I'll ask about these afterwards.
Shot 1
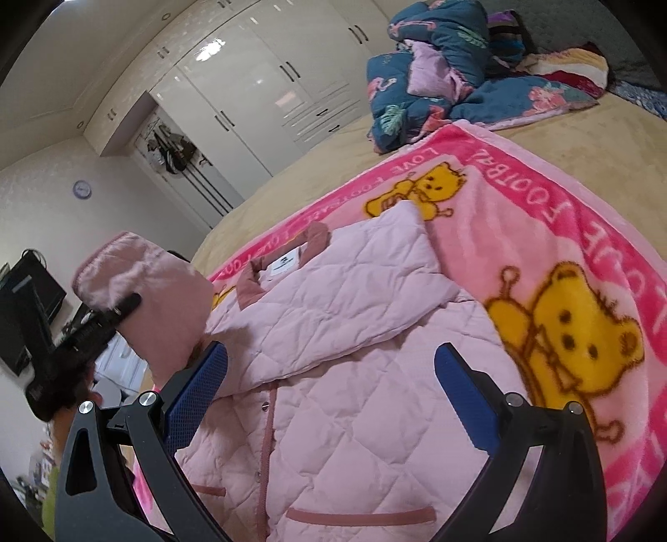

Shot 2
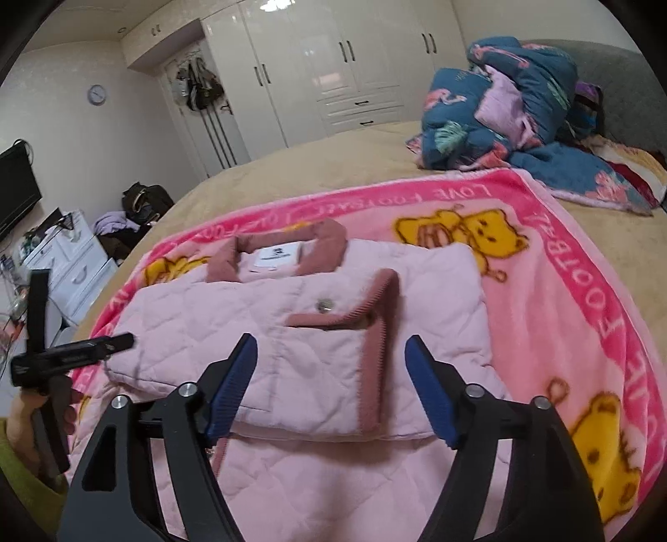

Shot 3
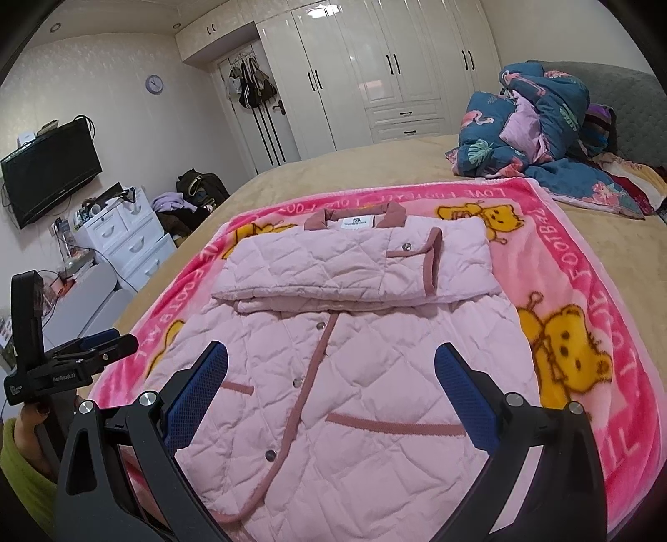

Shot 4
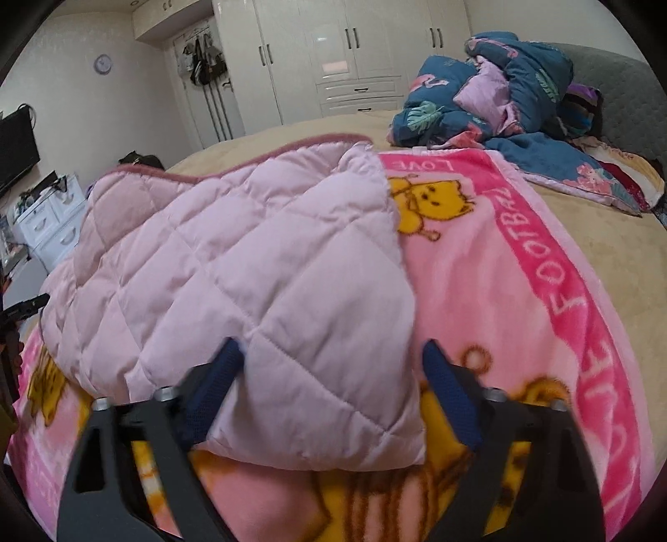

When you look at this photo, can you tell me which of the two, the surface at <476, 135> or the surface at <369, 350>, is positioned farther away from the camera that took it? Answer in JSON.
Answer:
{"result": "surface at <476, 135>"}
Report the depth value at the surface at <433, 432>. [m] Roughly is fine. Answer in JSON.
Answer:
{"result_m": 0.13}
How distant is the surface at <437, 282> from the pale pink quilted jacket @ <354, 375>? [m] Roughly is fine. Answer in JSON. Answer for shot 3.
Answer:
{"result_m": 0.17}
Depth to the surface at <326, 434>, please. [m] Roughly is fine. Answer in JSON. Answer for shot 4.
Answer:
{"result_m": 0.10}
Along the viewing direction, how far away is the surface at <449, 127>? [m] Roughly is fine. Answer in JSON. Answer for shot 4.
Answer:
{"result_m": 0.53}
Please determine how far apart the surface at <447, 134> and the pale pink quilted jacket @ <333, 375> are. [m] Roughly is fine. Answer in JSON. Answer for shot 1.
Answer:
{"result_m": 0.62}
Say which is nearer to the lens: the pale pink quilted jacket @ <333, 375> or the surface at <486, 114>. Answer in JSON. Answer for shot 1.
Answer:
{"result": "pale pink quilted jacket @ <333, 375>"}
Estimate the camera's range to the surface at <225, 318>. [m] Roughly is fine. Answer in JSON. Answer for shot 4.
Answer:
{"result_m": 0.12}
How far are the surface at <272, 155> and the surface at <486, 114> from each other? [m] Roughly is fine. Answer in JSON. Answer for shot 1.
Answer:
{"result_m": 2.25}
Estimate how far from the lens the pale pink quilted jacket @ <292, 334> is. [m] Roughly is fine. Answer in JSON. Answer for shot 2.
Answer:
{"result_m": 0.22}
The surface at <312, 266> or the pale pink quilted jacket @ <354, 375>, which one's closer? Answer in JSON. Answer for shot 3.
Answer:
{"result": "pale pink quilted jacket @ <354, 375>"}
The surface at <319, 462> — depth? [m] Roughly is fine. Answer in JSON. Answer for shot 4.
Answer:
{"result_m": 0.10}
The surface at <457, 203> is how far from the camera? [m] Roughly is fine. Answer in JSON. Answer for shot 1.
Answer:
{"result_m": 0.37}
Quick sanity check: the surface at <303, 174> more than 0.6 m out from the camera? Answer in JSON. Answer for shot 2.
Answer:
{"result": true}
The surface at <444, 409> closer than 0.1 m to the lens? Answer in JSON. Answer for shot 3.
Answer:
{"result": false}
